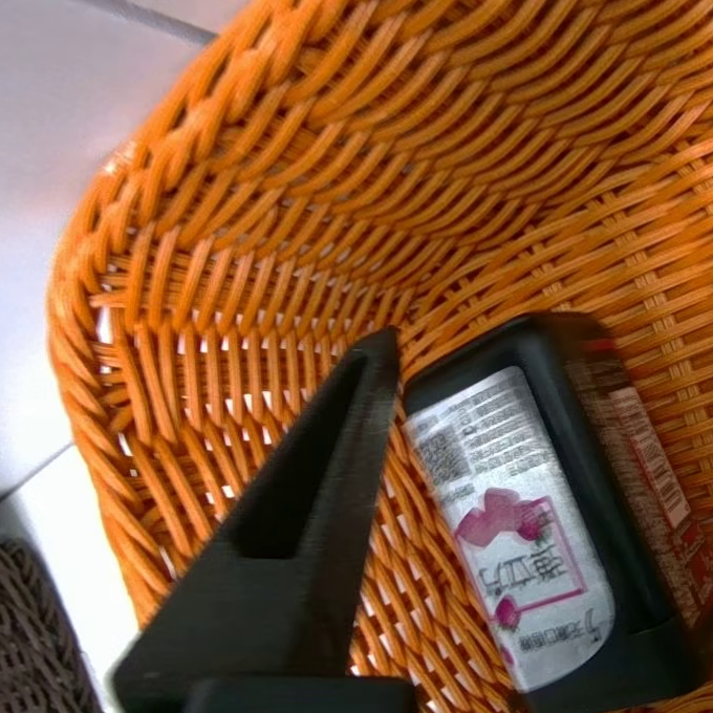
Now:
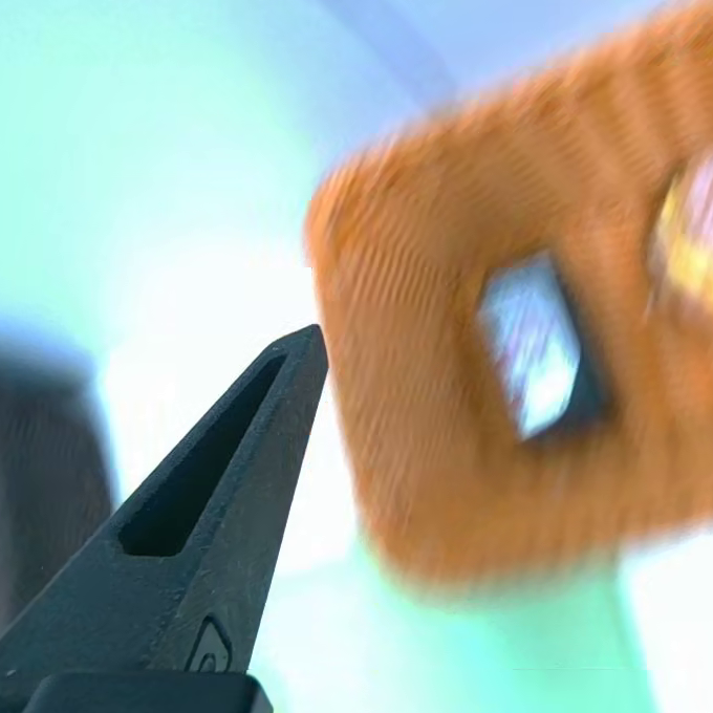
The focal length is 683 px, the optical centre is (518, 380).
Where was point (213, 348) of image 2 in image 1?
hidden
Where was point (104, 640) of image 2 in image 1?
on the gripper
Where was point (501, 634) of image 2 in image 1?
out of view
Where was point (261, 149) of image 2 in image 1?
out of view
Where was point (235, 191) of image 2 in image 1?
out of view
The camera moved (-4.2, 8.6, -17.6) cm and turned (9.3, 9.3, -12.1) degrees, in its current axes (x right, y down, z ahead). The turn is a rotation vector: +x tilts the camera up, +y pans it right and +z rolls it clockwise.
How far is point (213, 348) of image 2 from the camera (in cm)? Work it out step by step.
In image 1: hidden, so can't triangulate
Estimated depth: about 44.3 cm
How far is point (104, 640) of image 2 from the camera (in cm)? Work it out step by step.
In image 1: it moves with the camera, so can't triangulate
Estimated depth: about 6.2 cm
